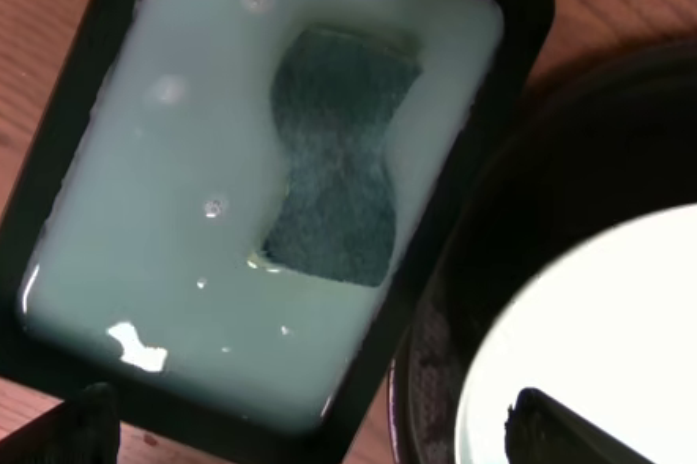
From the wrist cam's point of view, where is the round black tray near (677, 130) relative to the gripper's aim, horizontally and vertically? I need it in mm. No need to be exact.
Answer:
199 to the right, 1 up
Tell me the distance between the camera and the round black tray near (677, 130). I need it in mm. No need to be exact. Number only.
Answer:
278
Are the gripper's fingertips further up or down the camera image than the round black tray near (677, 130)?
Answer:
down
